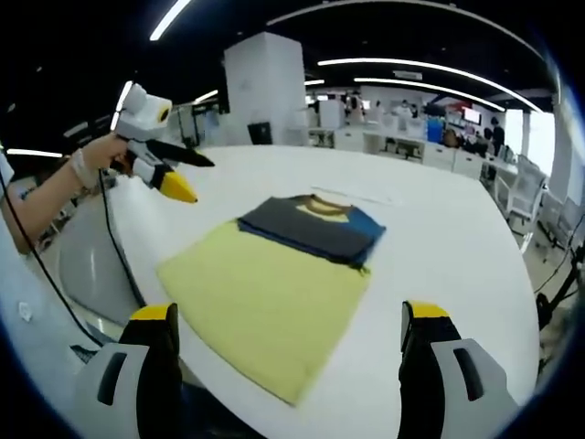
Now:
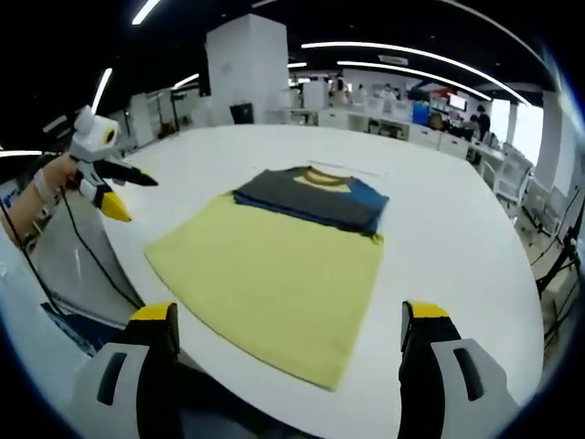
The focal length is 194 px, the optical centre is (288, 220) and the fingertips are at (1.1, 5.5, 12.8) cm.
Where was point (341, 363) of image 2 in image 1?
[306, 384]
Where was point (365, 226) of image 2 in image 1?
[353, 258]
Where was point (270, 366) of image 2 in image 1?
[248, 379]
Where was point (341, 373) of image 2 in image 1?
[304, 392]
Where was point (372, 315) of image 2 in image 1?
[344, 345]
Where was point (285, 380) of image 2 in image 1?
[259, 392]
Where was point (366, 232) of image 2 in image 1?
[355, 265]
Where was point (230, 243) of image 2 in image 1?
[230, 269]
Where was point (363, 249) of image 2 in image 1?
[348, 281]
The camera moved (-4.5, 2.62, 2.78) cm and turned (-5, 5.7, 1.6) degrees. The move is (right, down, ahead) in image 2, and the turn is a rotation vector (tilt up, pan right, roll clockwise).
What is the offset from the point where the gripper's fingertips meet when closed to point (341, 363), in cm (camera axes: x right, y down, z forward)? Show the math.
Match in image 1: (306, 384)
Lens distortion: too large to triangulate
Depth by eye ≈ 15.2 cm
Right of the camera ≈ 5.4 cm
Down from the camera ≈ 14.5 cm
Offset = (right, down, depth) − fingertips = (5.4, 14.5, 15.2) − (1.1, 5.5, 12.8) = (4.3, 9.0, 2.4) cm
Would the fingertips close on that exact spot? no
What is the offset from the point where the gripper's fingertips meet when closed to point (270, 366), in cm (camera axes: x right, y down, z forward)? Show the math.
Match in image 1: (248, 379)
Lens distortion: too large to triangulate
Depth by eye ≈ 15.6 cm
Right of the camera ≈ -1.9 cm
Down from the camera ≈ 14.8 cm
Offset = (right, down, depth) − fingertips = (-1.9, 14.8, 15.6) − (1.1, 5.5, 12.8) = (-3.0, 9.3, 2.8) cm
Would the fingertips close on that exact spot? no
